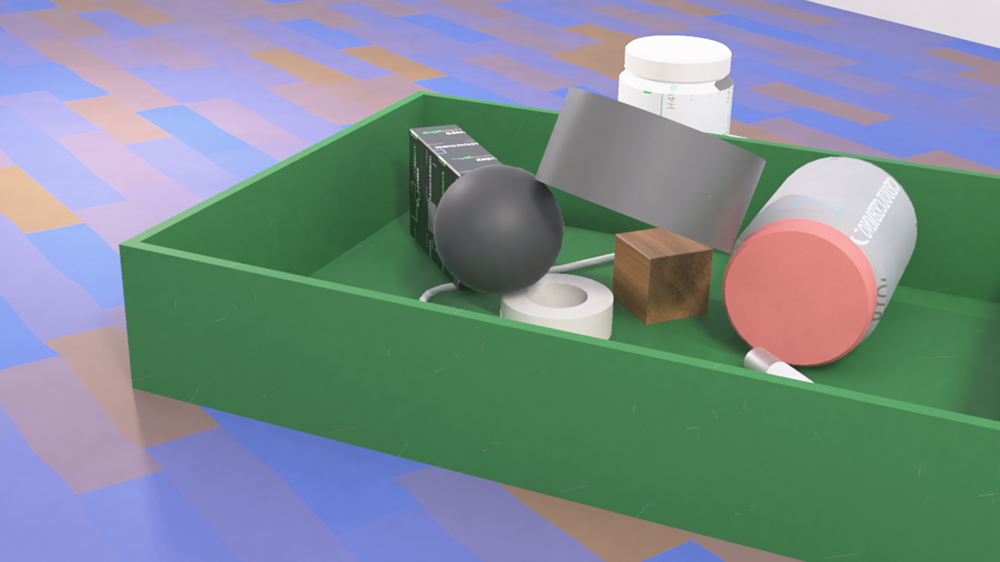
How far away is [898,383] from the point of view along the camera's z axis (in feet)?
2.26

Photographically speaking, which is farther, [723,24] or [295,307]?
[723,24]

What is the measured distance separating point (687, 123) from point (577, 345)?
1.015 ft

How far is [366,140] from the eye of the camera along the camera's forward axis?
83.1 cm

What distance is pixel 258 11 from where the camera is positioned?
1440mm

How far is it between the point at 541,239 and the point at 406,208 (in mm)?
222

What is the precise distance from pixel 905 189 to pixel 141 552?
0.46 metres

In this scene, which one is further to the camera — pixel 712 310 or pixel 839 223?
pixel 712 310

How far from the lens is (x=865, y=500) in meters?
0.53

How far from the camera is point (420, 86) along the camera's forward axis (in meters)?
1.19

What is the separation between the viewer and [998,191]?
76.0 cm

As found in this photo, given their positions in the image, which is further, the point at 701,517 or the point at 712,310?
the point at 712,310

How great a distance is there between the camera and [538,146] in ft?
2.84

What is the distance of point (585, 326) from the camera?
701 millimetres

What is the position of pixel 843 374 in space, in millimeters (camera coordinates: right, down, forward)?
(172, 47, 696)

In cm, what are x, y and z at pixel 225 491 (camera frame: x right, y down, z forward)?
(-11.6, 8.9, 59.0)

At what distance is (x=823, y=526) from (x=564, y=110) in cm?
24.2
